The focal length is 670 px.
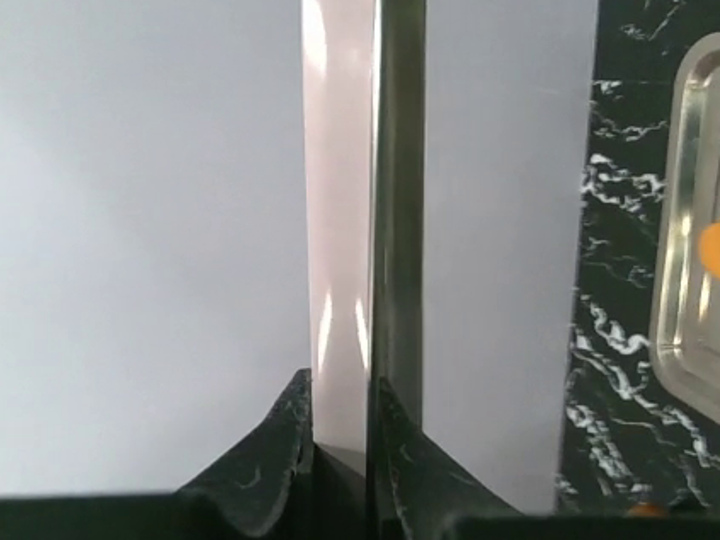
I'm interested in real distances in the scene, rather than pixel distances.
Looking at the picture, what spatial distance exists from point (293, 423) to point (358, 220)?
0.034m

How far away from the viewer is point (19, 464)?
0.585 meters

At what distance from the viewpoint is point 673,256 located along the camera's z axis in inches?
19.66

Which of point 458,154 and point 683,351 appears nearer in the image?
point 683,351

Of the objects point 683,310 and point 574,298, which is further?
point 574,298

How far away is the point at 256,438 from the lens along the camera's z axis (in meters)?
0.094

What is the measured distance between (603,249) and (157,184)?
39.8 cm

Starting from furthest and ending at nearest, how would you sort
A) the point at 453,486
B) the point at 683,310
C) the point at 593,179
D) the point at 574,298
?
the point at 574,298
the point at 593,179
the point at 683,310
the point at 453,486

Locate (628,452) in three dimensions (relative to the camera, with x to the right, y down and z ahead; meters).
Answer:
(0.240, 0.162, 0.583)

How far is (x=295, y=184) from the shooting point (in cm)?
57.8

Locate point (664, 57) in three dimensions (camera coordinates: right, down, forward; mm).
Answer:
(233, -162, 507)

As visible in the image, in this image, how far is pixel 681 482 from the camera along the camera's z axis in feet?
1.680

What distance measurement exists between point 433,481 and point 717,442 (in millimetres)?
477

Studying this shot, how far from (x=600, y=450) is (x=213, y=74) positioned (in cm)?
49.0

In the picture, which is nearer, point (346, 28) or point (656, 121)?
point (346, 28)

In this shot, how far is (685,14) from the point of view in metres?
0.481

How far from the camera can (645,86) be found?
1.738 ft

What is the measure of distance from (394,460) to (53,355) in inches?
21.58

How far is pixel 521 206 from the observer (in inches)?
24.83

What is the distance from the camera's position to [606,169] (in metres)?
0.594

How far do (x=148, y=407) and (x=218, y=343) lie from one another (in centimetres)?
8.8

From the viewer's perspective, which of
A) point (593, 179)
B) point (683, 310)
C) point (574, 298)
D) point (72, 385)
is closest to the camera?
point (683, 310)

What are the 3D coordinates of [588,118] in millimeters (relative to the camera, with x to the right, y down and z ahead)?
(212, -140, 618)
